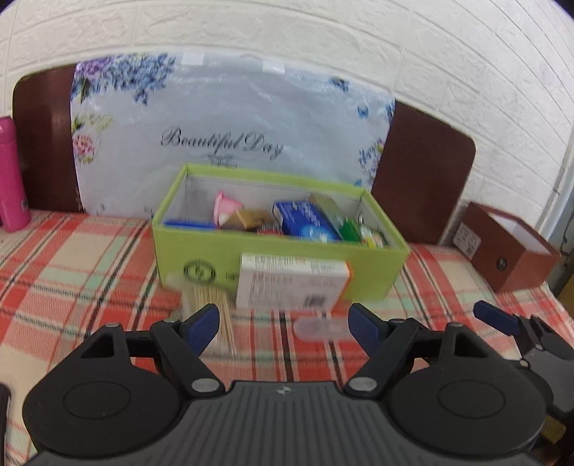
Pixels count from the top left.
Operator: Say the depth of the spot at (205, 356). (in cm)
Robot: That's 22.5 centimeters.
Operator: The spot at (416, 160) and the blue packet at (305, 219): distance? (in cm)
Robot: That's roughly 22.8 centimeters.
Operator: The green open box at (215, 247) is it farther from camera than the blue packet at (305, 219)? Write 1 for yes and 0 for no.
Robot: 0
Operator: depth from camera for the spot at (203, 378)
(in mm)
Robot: 63 millimeters.
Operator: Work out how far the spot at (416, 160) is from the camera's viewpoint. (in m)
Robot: Roughly 0.391 meters.
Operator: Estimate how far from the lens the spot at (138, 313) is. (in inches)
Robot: Around 9.5 inches.
